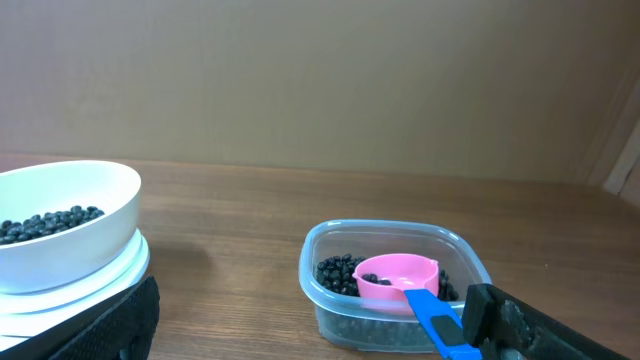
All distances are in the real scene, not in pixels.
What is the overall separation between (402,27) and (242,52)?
270 mm

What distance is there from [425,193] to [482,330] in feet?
1.633

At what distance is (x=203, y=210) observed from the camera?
1.588 ft

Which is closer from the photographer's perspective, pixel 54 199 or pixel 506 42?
pixel 54 199

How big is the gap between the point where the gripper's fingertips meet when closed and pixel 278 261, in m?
0.304

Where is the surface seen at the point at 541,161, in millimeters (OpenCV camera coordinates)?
(432, -34, 617)

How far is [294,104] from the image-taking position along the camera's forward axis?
58.8 centimetres

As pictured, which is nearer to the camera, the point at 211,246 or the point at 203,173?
the point at 211,246

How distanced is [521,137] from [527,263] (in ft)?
0.954

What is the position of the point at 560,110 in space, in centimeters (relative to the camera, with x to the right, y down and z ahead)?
(43.6, -12.3, 57.4)

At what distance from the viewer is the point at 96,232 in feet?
0.897

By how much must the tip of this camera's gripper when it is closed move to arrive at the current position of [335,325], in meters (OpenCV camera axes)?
(0.016, 0.087, 0.174)

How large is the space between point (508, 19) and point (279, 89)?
0.392 metres

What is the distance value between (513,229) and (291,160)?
392mm

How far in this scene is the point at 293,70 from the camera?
22.16 inches

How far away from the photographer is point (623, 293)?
366mm

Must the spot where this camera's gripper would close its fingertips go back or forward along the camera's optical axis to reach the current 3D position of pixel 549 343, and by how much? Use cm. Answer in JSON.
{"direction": "back", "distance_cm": 3.0}

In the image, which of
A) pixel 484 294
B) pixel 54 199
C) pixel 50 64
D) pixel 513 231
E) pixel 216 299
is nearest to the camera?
pixel 484 294

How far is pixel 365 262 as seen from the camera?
1.052 feet

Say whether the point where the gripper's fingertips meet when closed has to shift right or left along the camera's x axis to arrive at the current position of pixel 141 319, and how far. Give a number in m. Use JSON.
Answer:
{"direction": "left", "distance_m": 0.046}

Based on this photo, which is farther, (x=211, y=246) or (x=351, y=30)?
(x=351, y=30)

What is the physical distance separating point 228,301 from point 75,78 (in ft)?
1.737

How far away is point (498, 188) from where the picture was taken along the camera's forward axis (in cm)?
60.0

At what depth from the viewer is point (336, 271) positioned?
0.325 metres

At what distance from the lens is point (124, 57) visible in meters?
0.563

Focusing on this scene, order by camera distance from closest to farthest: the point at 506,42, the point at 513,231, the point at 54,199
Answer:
the point at 54,199
the point at 513,231
the point at 506,42

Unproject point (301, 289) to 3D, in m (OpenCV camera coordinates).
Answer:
(-0.016, 0.118, 0.349)
